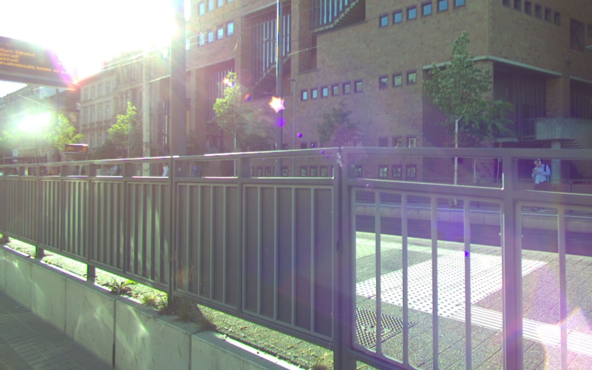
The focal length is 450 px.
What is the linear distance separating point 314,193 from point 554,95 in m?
22.2

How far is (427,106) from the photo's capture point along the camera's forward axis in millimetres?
29915

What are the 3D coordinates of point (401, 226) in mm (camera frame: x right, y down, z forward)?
(2712, 1052, 11319)

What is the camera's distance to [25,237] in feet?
17.5

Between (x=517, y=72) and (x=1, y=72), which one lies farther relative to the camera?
(x=517, y=72)

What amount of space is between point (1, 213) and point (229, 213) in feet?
33.8

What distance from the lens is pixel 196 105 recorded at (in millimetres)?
51060

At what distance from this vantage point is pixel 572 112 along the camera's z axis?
33.1m

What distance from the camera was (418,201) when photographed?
16038 mm

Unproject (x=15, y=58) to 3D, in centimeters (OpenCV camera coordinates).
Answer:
(-524, -234, 896)

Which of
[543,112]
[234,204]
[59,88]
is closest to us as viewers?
[59,88]

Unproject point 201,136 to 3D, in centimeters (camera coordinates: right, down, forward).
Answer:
(-922, -474, 4561)

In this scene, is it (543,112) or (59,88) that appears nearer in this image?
(59,88)

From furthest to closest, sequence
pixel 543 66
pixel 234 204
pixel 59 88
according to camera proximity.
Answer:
pixel 543 66 > pixel 234 204 > pixel 59 88

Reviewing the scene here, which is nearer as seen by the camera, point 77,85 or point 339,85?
point 77,85

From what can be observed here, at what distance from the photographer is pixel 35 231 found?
16.9ft

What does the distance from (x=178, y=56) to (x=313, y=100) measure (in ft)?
114

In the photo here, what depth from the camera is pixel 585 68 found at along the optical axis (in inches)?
1255

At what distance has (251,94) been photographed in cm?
4563

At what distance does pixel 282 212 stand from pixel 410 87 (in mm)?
17700

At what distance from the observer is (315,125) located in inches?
1455

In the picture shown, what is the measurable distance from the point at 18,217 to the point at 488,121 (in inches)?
855

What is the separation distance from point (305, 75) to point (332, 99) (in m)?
3.96
